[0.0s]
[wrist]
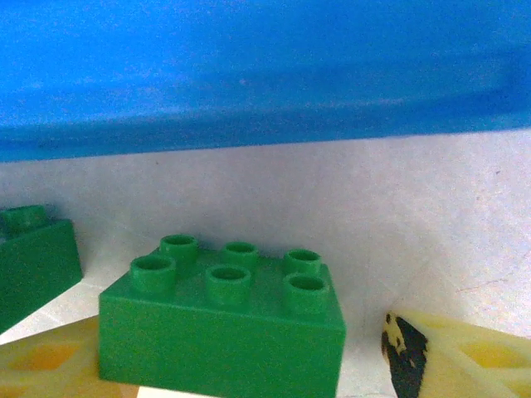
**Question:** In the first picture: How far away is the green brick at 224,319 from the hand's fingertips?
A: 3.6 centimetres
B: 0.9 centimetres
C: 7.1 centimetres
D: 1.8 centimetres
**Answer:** A

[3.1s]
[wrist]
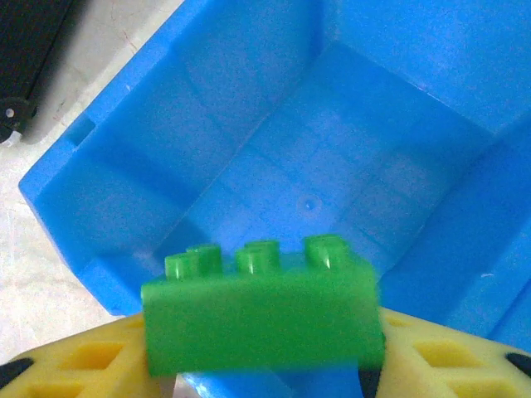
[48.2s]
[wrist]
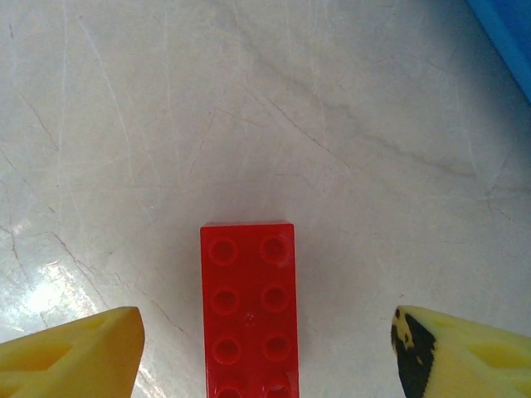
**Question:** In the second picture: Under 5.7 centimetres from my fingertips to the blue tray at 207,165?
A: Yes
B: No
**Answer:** B

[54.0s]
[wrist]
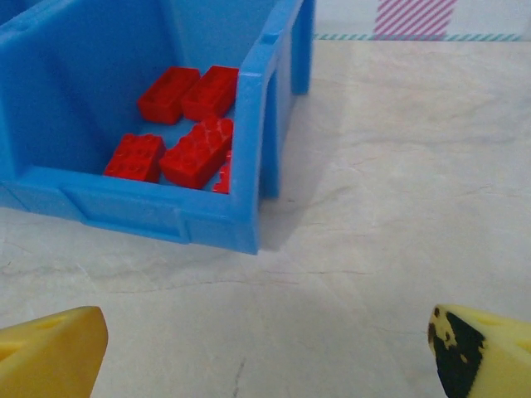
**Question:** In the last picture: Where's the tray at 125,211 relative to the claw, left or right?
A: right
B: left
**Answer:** B

